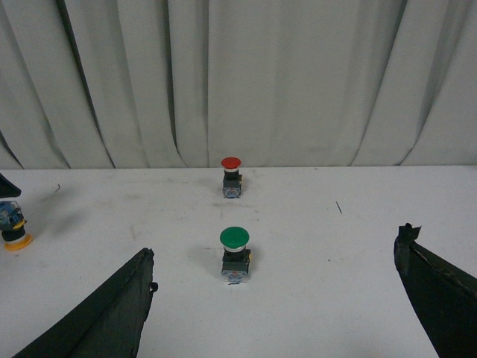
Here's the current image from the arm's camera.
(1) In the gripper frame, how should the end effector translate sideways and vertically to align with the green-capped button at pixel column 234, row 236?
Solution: Shift 15 millimeters to the left and 185 millimeters down.
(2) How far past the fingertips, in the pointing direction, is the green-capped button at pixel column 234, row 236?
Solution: 224 millimeters in the pointing direction.
